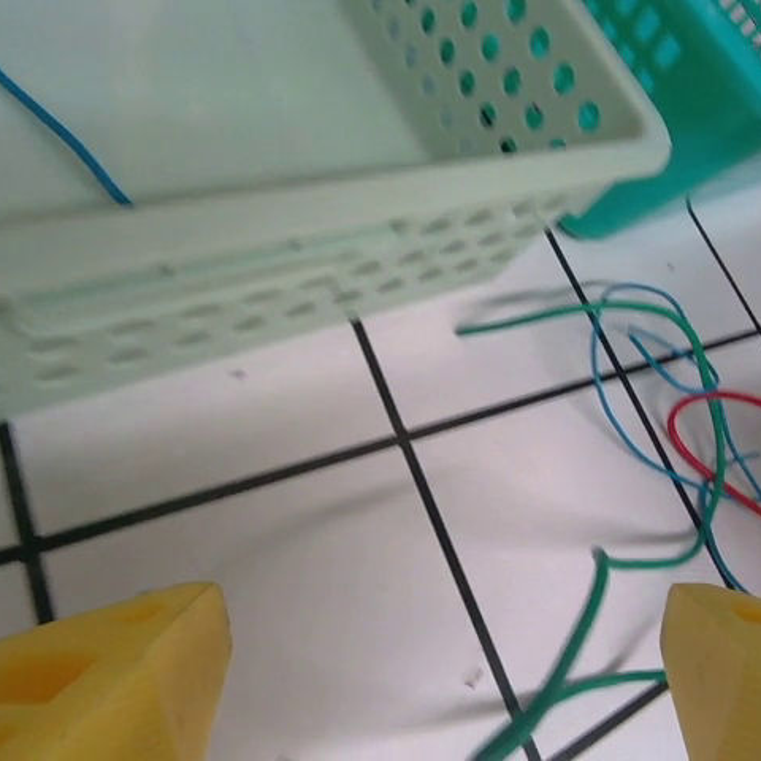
[request] tcp to the teal basket at pixel 744,75 along the approach axis, how far
No need to be exact.
[reply] Looking down the gripper's axis, the fingertips are behind the teal basket at pixel 744,75 by 106 millimetres.
[request] tcp to the white basket at pixel 306,151 along the approach axis, how far
No need to be exact.
[reply] Looking down the gripper's axis, the fingertips are behind the white basket at pixel 306,151 by 166 millimetres.
[request] Figure out whether the white basket at pixel 306,151 lies left or right of the hand.
[reply] In this image, the white basket at pixel 306,151 sits on the gripper's left.
[request] Compared with the jaws, is the teal basket at pixel 744,75 on the left or the right?
[reply] To reach the teal basket at pixel 744,75, the hand has to go right.
